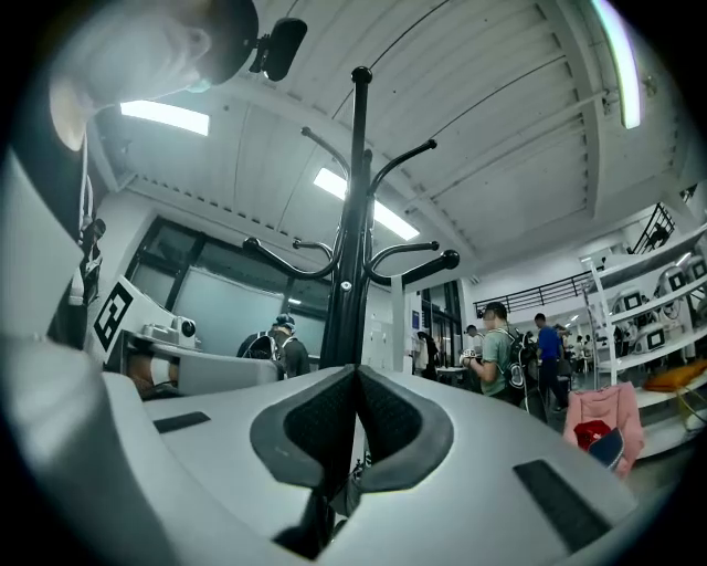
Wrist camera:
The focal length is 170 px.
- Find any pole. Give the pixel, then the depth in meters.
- (351, 276), 0.20 m
